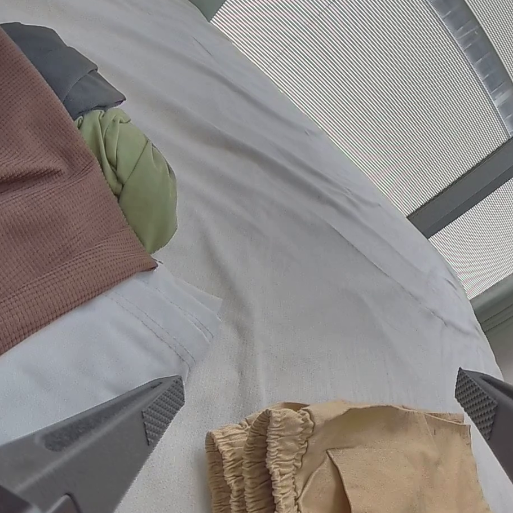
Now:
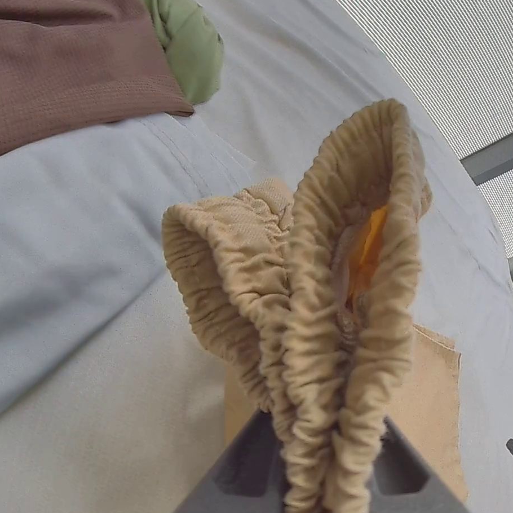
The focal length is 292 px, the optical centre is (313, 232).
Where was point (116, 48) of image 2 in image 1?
[70, 214]
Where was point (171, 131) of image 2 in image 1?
[139, 299]
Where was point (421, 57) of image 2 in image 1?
[359, 126]
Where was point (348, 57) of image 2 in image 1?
[293, 145]
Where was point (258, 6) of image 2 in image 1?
[203, 112]
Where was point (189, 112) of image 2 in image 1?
[152, 266]
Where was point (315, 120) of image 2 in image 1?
[271, 228]
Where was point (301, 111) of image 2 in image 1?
[256, 223]
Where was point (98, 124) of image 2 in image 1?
[68, 312]
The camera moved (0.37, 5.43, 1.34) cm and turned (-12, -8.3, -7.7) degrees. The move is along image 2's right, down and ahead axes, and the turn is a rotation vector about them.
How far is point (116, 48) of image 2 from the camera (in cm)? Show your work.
Match in image 1: (70, 214)
Lens distortion: too large to triangulate
Depth by eye ≈ 14.1 cm
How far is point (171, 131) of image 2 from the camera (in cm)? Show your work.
Match in image 1: (139, 299)
Lens distortion: too large to triangulate
Depth by eye ≈ 16.4 cm
